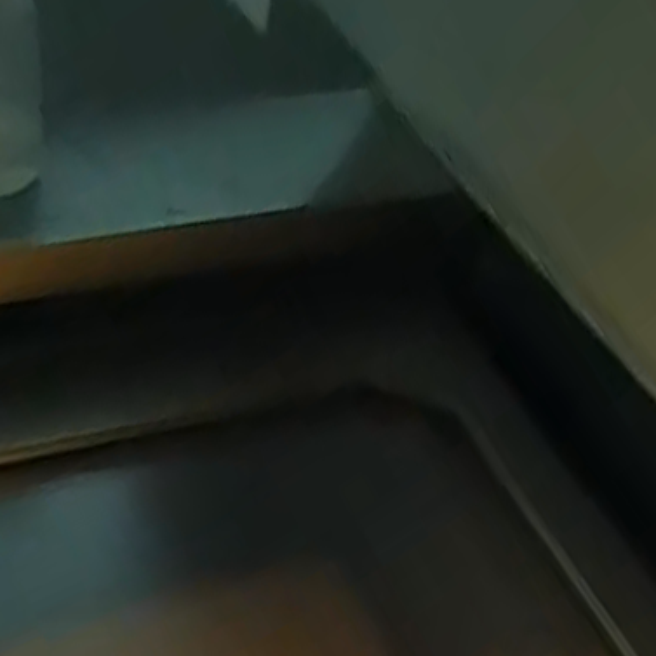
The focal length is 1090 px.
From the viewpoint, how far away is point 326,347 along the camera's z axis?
0.797 metres

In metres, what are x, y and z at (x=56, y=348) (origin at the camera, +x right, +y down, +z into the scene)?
(-0.191, 0.015, 0.760)

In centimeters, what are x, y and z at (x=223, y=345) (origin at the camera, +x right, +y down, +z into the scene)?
(-7.6, 1.3, 78.8)

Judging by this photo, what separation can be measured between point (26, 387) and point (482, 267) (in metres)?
0.337

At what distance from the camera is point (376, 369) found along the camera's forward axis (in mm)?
799

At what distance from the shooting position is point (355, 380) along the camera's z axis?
79.7cm

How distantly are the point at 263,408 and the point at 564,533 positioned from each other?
22.8 cm

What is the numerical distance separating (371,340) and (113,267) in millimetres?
194

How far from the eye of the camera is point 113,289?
0.758 metres

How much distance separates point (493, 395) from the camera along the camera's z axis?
0.802m

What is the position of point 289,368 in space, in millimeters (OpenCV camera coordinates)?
(-28, 29, 792)

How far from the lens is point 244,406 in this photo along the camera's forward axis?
785 millimetres

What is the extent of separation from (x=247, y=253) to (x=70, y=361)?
0.485 ft

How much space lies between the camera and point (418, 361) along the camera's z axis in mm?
802

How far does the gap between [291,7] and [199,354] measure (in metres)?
0.270

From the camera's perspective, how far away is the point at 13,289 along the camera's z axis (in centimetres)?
72.5

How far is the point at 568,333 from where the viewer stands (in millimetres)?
784

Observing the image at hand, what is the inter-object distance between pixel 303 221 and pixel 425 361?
13.5 cm
